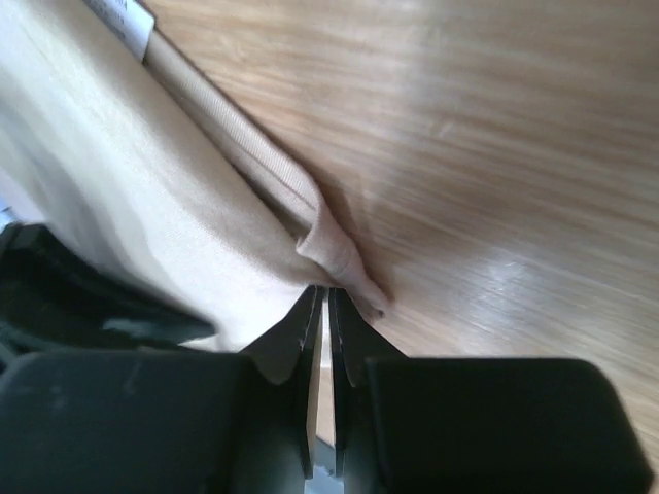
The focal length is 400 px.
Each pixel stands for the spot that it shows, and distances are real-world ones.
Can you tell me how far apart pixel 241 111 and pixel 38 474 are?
4.53 inches

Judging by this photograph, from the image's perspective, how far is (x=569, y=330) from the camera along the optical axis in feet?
0.353

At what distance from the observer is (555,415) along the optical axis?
32mm

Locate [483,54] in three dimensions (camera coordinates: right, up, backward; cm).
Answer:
(2.8, 3.5, -7.4)

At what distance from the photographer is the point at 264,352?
0.279 feet

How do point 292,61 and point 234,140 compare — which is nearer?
point 292,61

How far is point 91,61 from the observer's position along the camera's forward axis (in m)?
0.134

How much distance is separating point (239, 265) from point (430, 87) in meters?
0.111

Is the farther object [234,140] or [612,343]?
[234,140]

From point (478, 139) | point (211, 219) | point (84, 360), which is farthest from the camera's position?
point (211, 219)

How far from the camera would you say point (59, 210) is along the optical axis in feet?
0.891

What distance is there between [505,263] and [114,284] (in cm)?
22.3

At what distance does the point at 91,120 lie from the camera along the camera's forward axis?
162mm

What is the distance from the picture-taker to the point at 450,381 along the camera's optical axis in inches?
1.31

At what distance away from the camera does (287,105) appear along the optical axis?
4.45 inches

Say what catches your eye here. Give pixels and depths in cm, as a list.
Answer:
- tan cloth [154, 206]: 18.1 cm

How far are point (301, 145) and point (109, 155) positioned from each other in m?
0.102

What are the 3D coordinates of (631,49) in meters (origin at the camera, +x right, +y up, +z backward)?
(0.046, 0.030, -0.061)
